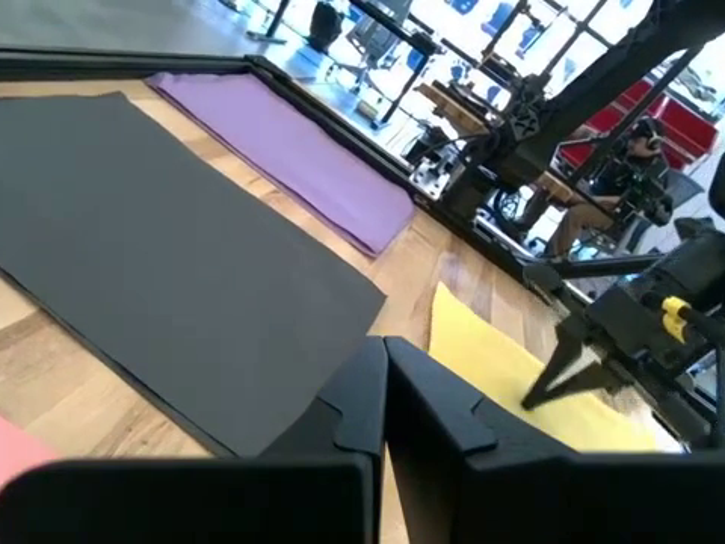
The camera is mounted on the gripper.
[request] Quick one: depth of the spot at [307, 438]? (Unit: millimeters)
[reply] about 62 millimeters
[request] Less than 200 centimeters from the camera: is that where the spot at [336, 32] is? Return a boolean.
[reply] false
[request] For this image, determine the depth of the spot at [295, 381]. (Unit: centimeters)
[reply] about 29.0 centimeters
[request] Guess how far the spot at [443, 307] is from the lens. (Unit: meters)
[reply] about 0.483 meters
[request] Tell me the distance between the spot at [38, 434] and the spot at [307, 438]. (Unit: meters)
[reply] about 0.181 meters
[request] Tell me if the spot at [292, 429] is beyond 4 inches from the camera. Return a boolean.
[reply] false
